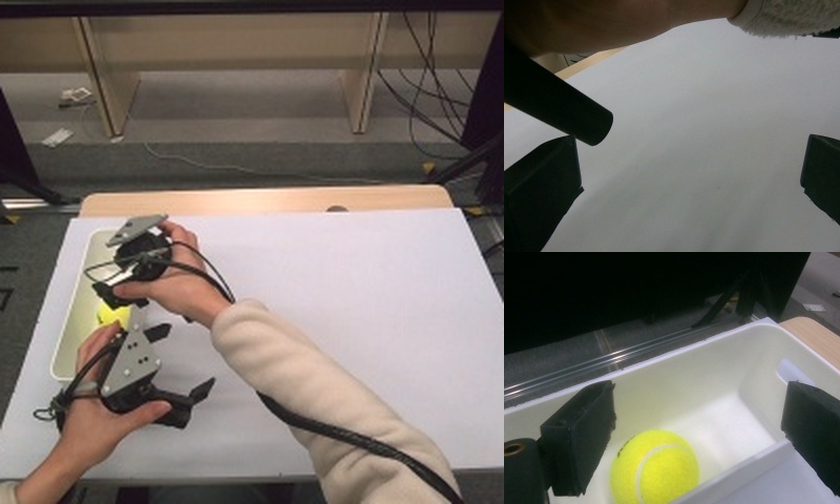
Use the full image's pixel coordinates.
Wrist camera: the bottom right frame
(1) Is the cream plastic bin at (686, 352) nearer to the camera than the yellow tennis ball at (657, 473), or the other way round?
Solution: the yellow tennis ball
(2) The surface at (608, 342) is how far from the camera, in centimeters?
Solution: 129.1 centimeters
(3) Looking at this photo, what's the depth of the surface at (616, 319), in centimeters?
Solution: 114.2 centimeters
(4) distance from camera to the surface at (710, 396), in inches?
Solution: 9.3 inches
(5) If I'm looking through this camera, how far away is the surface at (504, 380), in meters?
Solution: 1.118 meters
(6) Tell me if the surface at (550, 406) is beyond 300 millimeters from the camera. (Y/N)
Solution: N
